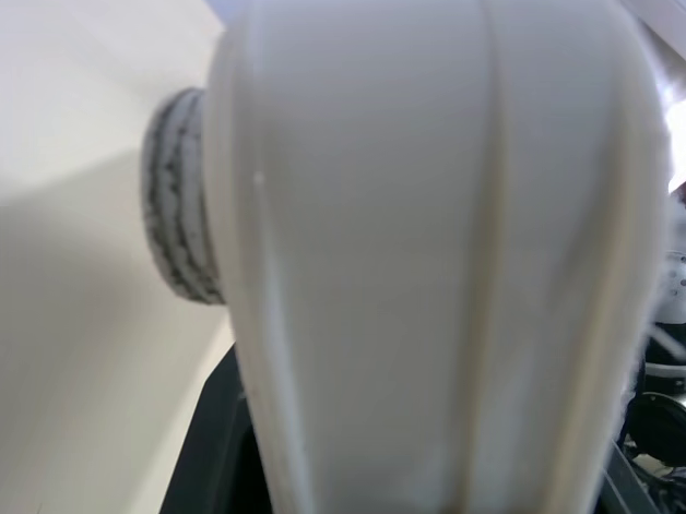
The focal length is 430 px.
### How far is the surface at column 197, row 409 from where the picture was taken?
6.4 cm

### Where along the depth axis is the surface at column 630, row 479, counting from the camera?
6.8 cm

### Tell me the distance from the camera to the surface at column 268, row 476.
5.8 cm

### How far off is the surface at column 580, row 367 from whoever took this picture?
6.2 cm

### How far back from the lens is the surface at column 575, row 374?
6.2 cm

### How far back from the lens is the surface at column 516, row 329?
6.0 cm

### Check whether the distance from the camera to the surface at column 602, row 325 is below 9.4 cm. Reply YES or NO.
YES

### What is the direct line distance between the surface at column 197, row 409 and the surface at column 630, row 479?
6.9 cm

